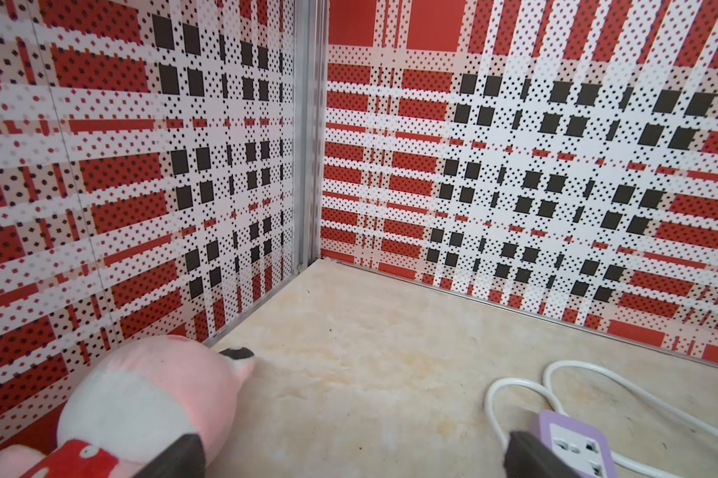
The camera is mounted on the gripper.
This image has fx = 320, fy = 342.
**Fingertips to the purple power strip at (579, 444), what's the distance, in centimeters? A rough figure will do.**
24 centimeters

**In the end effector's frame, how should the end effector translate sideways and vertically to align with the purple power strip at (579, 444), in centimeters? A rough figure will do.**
right: 17 centimeters; down: 13 centimeters

